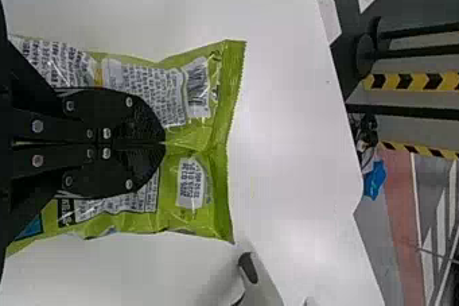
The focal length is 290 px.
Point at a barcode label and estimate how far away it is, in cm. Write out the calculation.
Pixel: (195, 69)
Edges: (186, 89), (209, 86)
Span in pixels = √((209 - 186)² + (89 - 86)²) = 23 px
Actual span ≈ 2.0 cm
Depth = focal length · actual span / span in pixels = 290 · 2.0 / 23 = 25.2 cm
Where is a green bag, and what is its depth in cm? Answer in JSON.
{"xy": [187, 85], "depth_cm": 24.9}
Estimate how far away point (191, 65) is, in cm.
25.2
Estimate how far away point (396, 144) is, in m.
2.490
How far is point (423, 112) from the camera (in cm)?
135.2
